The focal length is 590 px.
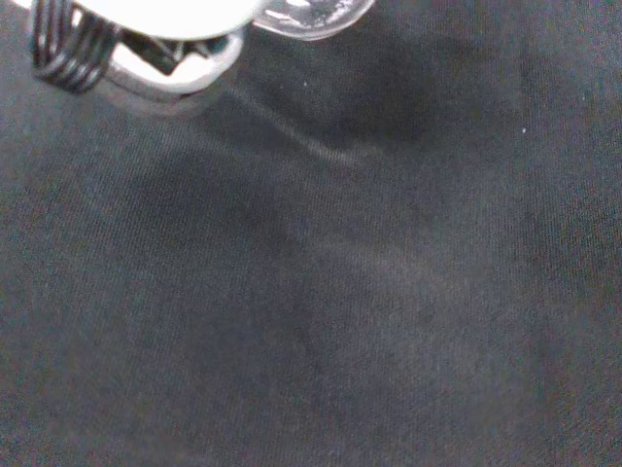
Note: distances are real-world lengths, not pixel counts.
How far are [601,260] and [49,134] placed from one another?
12.8cm

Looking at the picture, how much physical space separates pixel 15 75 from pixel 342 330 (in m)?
0.098

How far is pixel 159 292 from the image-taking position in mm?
122

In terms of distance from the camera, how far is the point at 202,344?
0.387 ft

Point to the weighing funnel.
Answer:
(314, 17)

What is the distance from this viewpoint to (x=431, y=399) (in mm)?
118

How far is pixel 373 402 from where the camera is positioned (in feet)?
0.382

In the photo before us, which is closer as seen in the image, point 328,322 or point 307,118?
point 328,322

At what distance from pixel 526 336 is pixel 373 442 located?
0.040 m

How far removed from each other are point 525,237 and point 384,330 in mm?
41

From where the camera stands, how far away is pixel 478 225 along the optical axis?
0.137 metres

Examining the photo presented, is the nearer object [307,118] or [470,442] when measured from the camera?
[470,442]

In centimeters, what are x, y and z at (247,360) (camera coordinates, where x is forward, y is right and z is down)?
(11.7, -1.3, 2.5)

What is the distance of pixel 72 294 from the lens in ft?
0.393

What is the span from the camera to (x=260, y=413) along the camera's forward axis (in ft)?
0.372

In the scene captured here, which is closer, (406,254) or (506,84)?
(406,254)

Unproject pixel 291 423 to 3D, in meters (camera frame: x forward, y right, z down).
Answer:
(0.113, -0.004, 0.036)

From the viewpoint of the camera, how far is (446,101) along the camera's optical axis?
0.152 meters
